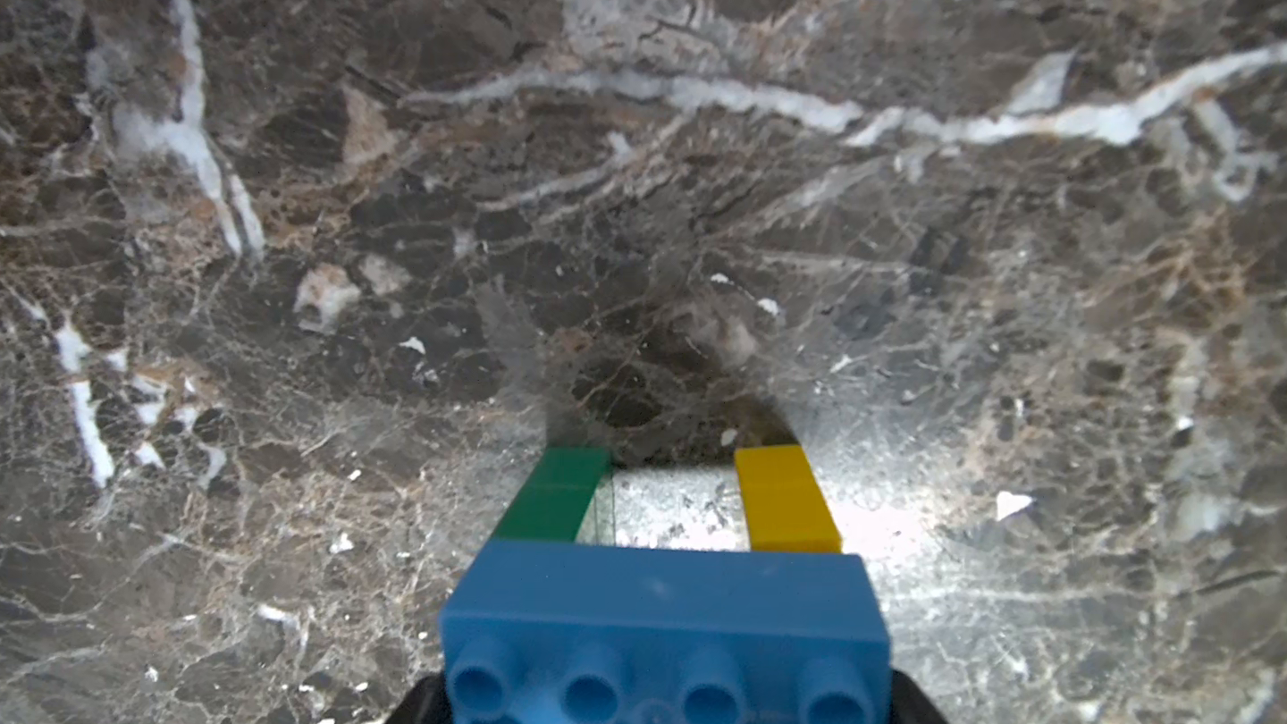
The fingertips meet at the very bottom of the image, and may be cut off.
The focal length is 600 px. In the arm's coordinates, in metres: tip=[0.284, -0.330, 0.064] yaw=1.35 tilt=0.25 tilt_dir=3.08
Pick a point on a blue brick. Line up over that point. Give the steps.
Blue brick: at (667, 681)
Going straight down, the gripper lands at: (649, 698)
Offset right in the image: about 0.003 m
Offset up in the image: about 0.012 m
Image right, in the arm's axes = (cos(yaw), sin(yaw)) = (cos(1.35), sin(1.35)) = (0.219, 0.976)
Image up, in the arm's axes = (-sin(yaw), cos(yaw)) = (-0.976, 0.219)
Move = offset right * image right + offset up * image up = 0.003 * (0.219, 0.976) + 0.012 * (-0.976, 0.219) = (-0.011, 0.006) m
Goal = tip + move = (0.284, -0.330) + (-0.011, 0.006) = (0.273, -0.324) m
Distance to move = sqrt((-0.011)^2 + 0.006^2) = 0.013 m
Already lined up (within 0.02 m)? 0.013 < 0.02, so yes
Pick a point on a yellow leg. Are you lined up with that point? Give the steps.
Yellow leg: at (792, 525)
Going straight down, the gripper lands at: (649, 698)
Offset right in the image: about 0.025 m
Offset up in the image: about 0.019 m
Image right, in the arm's axes = (cos(yaw), sin(yaw)) = (cos(1.35), sin(1.35)) = (0.219, 0.976)
Image up, in the arm's axes = (-sin(yaw), cos(yaw)) = (-0.976, 0.219)
Move = offset right * image right + offset up * image up = 0.025 * (0.219, 0.976) + 0.019 * (-0.976, 0.219) = (-0.013, 0.029) m
Goal = tip + move = (0.284, -0.330) + (-0.013, 0.029) = (0.271, -0.301) m
Distance to move = sqrt((-0.013)^2 + 0.029^2) = 0.032 m
Lined up (within 0.02 m)? 0.032 >= 0.02, so no
